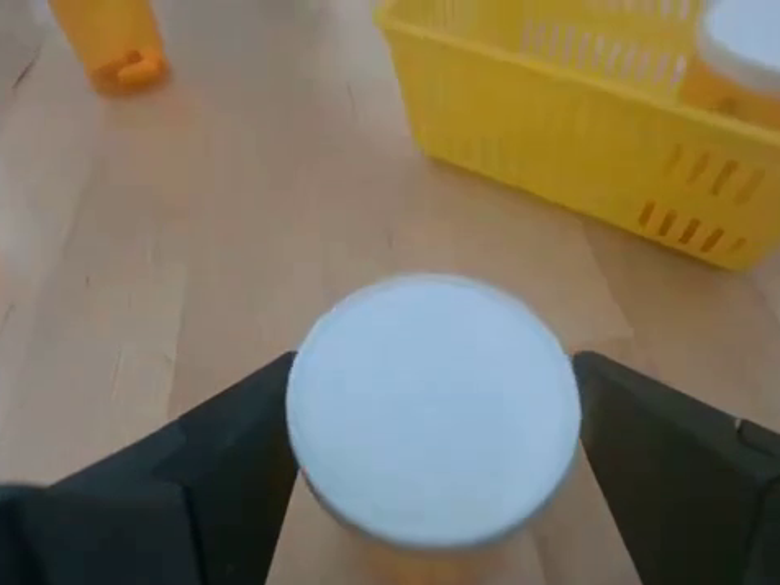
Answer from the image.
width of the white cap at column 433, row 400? 4.4 cm
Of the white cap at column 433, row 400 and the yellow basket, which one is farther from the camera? the yellow basket
